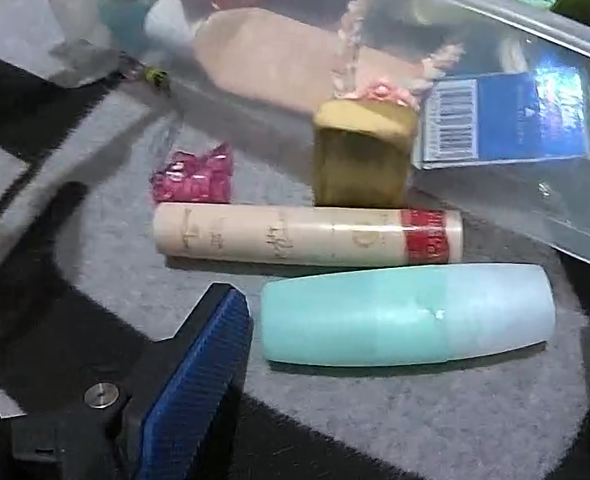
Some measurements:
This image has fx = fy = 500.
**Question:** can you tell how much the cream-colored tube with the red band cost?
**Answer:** Can't tell price from a photo.

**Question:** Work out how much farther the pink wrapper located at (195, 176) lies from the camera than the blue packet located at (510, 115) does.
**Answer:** 2.1 inches behind.

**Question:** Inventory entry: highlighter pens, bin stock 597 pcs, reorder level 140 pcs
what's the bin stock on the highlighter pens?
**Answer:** Bin stock is 597 pcs.

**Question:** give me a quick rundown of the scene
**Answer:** A cream tube with a red band and a mint-green tube with a paler end lie side by side on a grey and black surface. Behind them are a small corked-looking bottle with twisted cord, a shiny pink piece and a clear plastic container with a blue and white box. A black and blue gripper finger reaches in from the lower left.

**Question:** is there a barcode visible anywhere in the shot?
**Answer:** Yes, there is.

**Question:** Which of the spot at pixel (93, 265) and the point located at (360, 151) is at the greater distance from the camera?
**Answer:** The more distant is the spot at pixel (93, 265).

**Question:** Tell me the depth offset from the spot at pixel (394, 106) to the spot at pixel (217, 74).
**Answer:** Roughly 1.8 inches farther from the camera.

